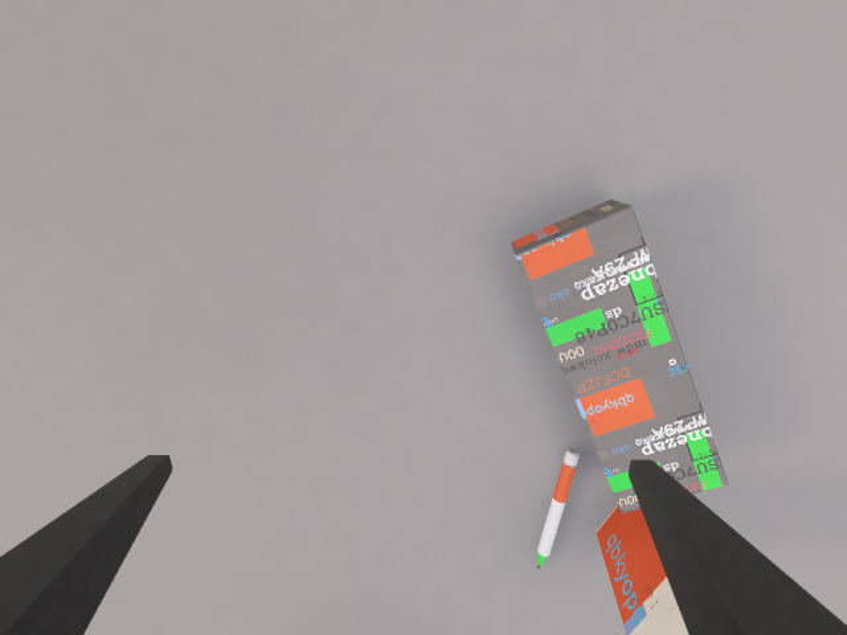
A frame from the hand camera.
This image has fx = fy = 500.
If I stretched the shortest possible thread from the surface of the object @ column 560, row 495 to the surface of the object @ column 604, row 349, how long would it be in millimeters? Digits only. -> 9
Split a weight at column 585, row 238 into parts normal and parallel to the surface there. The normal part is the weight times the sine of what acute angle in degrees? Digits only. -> 90
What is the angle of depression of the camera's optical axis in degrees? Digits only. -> 71
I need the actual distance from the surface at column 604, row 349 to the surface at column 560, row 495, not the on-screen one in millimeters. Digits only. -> 107
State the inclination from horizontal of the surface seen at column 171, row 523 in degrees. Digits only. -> 0
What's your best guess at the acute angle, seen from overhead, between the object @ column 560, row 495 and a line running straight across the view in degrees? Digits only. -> 81
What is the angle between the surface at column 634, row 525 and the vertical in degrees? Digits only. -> 0
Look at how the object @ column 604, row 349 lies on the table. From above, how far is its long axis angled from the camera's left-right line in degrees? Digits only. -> 65
